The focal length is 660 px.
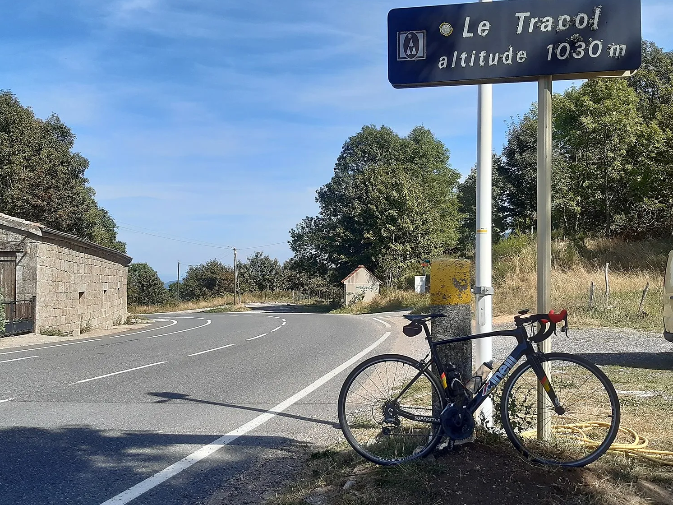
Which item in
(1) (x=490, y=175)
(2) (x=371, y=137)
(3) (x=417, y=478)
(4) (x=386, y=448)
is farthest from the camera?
(2) (x=371, y=137)

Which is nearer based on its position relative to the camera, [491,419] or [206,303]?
[491,419]

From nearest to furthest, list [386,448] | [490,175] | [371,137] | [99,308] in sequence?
[386,448], [490,175], [99,308], [371,137]

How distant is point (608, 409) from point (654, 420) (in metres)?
1.86

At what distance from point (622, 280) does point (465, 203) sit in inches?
2176

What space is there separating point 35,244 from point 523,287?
18145mm

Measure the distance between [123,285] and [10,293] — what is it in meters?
11.4

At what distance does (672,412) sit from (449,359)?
2.96 m

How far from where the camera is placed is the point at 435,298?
4.87m

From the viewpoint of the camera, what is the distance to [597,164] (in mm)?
36282

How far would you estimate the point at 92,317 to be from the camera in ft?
90.7

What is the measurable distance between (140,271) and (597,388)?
254 ft

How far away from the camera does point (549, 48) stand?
4.89 metres

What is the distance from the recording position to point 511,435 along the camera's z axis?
4335 mm

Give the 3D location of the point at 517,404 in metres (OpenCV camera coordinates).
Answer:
(1.26, 1.06, 4.65)

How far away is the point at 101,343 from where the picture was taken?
18489mm

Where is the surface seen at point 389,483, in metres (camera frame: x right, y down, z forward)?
(0.34, 1.45, 4.17)

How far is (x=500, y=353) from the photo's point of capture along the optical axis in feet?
41.8

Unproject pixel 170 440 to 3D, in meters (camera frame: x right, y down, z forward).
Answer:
(-1.58, 1.80, 6.28)

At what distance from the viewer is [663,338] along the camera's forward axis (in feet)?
46.2

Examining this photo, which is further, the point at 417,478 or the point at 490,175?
the point at 490,175

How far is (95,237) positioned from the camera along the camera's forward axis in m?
46.0

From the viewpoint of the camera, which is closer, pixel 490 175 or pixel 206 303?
pixel 490 175
